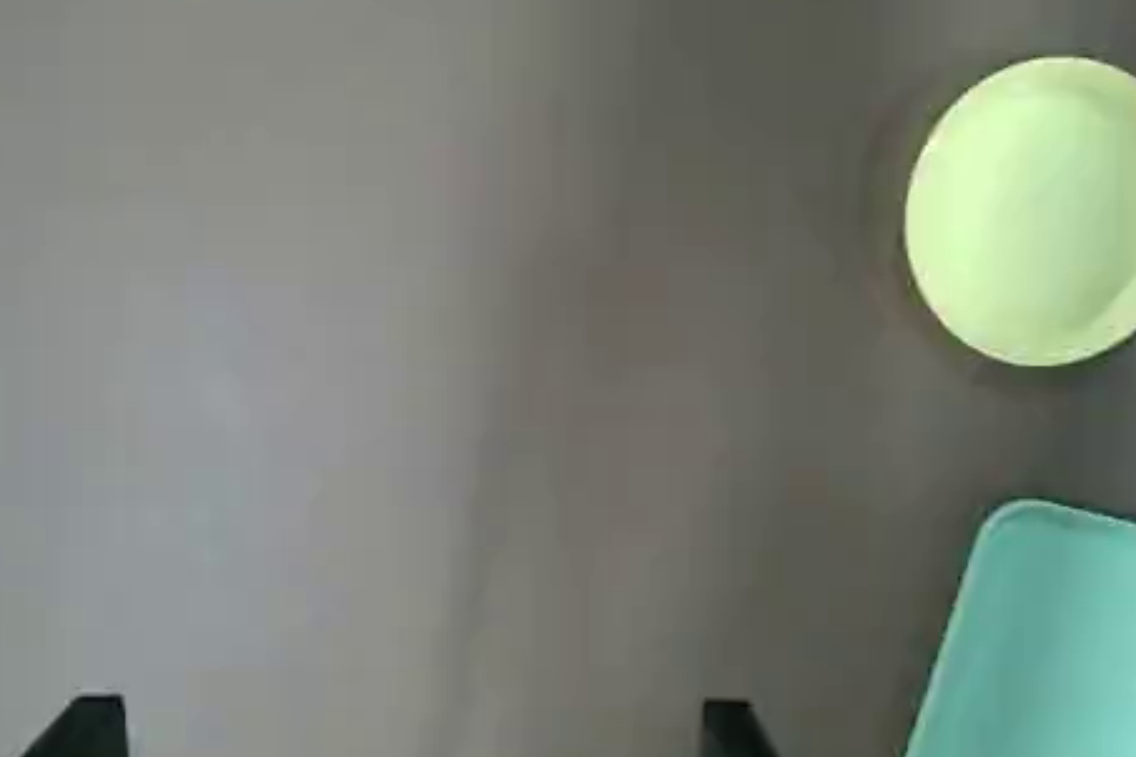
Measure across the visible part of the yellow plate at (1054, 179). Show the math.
Physical size ≈ 18.6 cm
Opposite edges: (1051, 58), (1051, 364)
Apparent size = 364 - 58 = 306 px
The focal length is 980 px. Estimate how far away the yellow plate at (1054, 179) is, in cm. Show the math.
Distance from the camera = focal length · physical size / apparent size = 980 · 18.6 / 306 = 59.6 cm
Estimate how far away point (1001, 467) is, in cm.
62.9
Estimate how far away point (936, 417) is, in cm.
62.2
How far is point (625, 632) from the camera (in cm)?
62.8
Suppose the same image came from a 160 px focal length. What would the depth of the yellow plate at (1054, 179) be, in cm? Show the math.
Distance from the camera = focal length · physical size / apparent size = 160 · 18.6 / 306 = 9.7 cm
